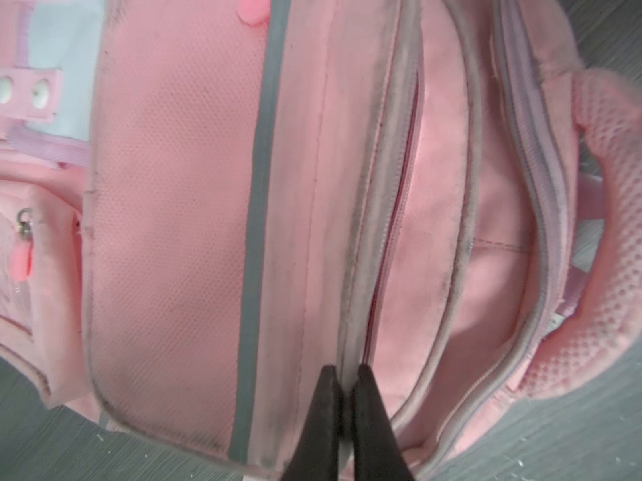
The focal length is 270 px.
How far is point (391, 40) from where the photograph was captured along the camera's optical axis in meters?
0.077

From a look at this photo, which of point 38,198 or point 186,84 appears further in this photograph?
point 38,198

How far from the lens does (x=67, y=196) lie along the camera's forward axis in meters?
0.147

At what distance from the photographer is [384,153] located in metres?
0.081

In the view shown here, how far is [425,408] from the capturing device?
0.415ft

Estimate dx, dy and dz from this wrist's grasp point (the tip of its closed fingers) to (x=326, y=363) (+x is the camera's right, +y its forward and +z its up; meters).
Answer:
(-0.005, 0.001, 0.007)

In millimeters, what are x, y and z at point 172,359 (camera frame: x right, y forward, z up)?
(-65, 128, -49)

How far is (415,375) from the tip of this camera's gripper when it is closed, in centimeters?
4.9

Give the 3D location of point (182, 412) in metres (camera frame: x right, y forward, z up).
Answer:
(-0.061, 0.129, -0.072)

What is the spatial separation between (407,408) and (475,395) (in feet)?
0.101

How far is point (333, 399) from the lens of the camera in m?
0.077

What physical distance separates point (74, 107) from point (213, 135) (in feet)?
0.276

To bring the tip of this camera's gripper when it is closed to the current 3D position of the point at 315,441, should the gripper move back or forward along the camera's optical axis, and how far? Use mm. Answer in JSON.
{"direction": "back", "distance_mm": 31}

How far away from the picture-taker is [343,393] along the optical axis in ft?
0.272

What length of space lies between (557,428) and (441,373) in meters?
0.097

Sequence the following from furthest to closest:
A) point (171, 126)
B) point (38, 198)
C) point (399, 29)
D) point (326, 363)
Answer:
point (38, 198), point (171, 126), point (326, 363), point (399, 29)

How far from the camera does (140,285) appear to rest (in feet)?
0.430

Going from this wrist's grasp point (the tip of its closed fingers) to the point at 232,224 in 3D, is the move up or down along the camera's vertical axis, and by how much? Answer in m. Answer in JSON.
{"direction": "up", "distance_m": 0.054}

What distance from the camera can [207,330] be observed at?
0.401 ft

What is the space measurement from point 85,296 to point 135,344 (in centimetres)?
3.6

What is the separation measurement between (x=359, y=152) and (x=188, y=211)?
8.0 centimetres

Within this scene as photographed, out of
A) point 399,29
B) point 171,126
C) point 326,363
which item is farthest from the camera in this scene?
point 171,126

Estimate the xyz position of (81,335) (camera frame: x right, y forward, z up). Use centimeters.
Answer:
(-12.3, 15.1, -4.5)

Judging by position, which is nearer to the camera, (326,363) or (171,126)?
(326,363)

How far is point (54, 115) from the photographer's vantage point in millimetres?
143

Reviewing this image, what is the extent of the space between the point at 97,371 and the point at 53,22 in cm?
16.0
